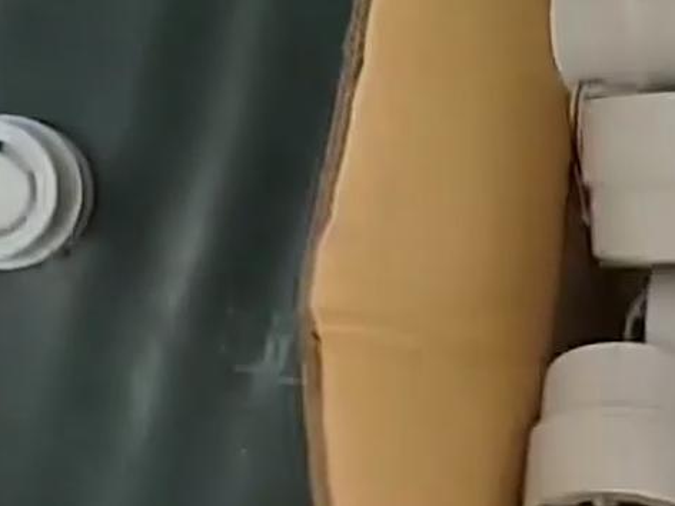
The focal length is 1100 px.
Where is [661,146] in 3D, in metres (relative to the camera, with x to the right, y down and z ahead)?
(0.094, -0.031, 0.318)

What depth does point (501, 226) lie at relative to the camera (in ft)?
1.046

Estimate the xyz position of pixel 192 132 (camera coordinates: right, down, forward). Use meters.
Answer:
(-0.058, -0.049, 0.441)

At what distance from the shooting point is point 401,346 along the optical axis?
0.284 m

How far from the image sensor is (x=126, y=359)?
0.438 metres

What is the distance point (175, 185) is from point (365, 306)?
7.21 inches

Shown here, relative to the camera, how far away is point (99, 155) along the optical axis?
0.430m

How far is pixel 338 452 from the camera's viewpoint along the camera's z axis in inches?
10.36

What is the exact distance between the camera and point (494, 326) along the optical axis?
0.313 meters

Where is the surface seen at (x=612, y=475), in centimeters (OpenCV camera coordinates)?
(7.4, 6.0, 29.8)

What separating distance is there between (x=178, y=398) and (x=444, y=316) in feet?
0.606

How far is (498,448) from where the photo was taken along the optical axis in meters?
0.309

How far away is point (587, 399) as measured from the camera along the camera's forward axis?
0.315m

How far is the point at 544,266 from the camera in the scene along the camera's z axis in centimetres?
33.9
